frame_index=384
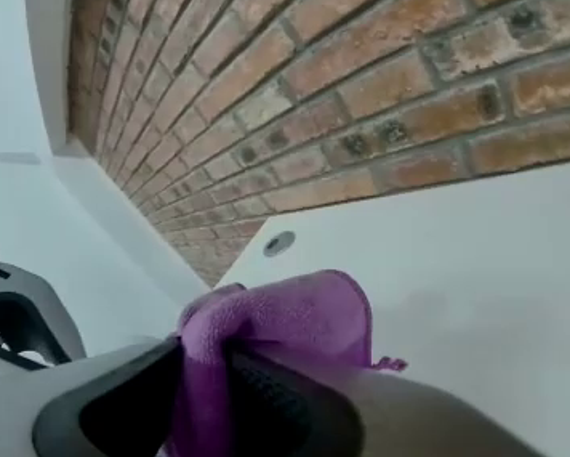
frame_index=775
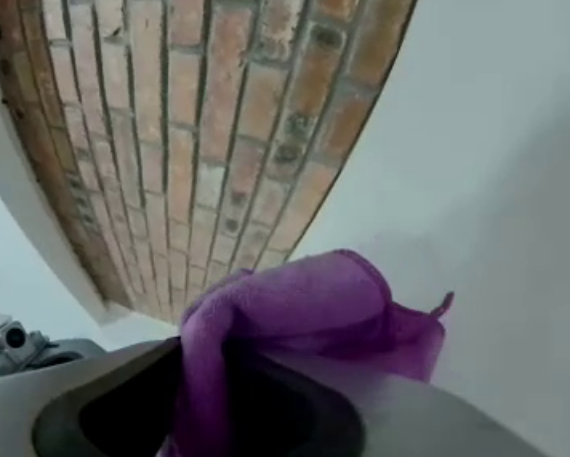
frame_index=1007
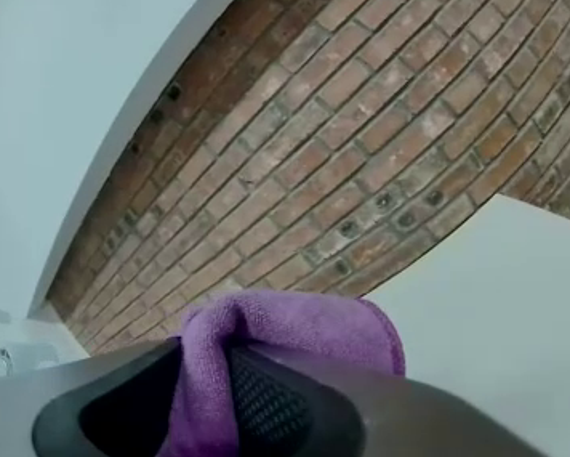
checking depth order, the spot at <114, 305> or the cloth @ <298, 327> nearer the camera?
The cloth @ <298, 327> is in front.

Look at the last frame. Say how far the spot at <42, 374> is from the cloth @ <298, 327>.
Best guess: 9.9 cm.

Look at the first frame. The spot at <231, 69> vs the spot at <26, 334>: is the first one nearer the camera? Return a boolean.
false

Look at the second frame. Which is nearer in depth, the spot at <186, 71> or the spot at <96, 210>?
Closer: the spot at <186, 71>

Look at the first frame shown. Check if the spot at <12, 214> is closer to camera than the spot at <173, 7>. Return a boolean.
false

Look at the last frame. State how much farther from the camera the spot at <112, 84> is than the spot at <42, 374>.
Approximately 33.0 cm.

